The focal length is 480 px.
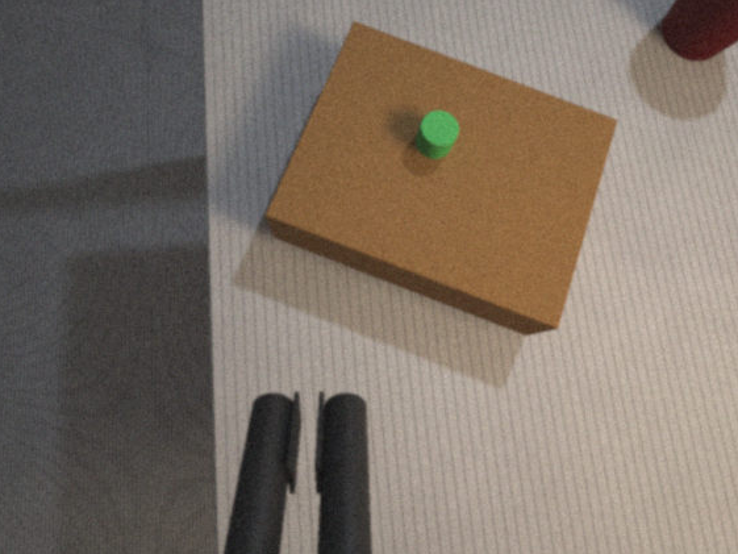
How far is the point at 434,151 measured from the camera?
33.5 centimetres

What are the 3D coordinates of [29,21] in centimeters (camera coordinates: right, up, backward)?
(-99.5, 74.8, -138.2)

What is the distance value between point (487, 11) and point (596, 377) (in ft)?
1.109

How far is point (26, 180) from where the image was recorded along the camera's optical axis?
128.5 centimetres

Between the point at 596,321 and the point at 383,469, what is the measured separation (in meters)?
0.206

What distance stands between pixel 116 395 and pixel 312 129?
1.109 metres

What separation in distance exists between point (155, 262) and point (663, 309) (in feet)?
3.904

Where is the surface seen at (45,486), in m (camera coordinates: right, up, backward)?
(-0.774, -0.500, -1.138)

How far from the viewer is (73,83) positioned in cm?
135.3

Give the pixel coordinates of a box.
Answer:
[453, 208]

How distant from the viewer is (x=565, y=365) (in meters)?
0.380

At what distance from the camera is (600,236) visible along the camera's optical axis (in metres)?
0.405

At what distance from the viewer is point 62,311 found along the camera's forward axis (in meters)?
1.223

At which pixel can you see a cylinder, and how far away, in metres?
(437, 134), 0.327 metres

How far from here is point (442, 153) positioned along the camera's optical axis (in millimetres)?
339

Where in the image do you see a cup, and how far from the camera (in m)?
(724, 4), 0.382 m

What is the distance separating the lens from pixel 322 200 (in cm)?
33.4
